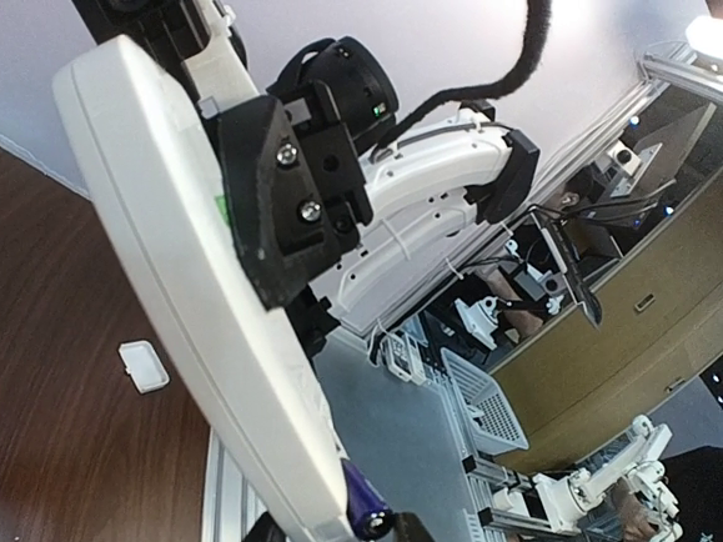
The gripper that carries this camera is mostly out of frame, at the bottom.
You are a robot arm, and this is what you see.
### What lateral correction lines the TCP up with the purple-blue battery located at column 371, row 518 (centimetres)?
0.8 cm to the right

